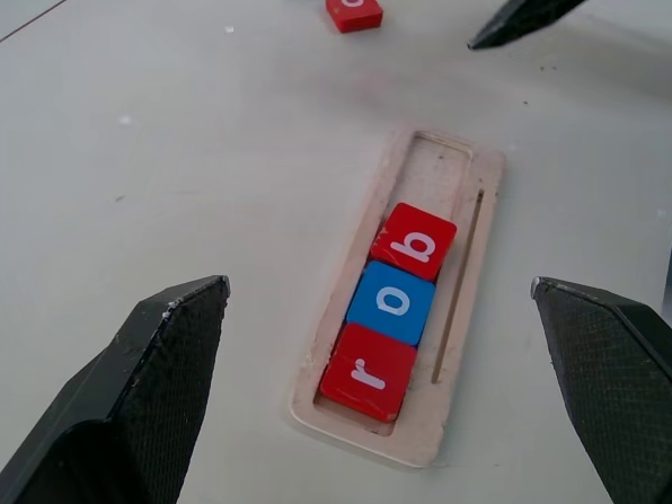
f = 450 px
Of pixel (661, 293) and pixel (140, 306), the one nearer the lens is pixel (140, 306).
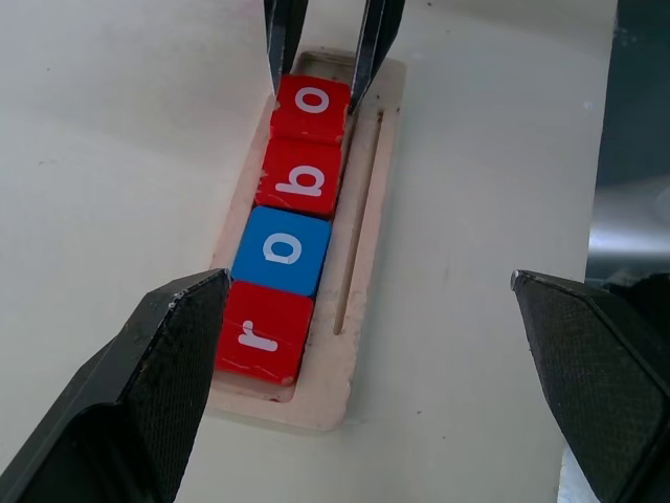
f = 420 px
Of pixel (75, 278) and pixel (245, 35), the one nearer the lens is pixel (75, 278).
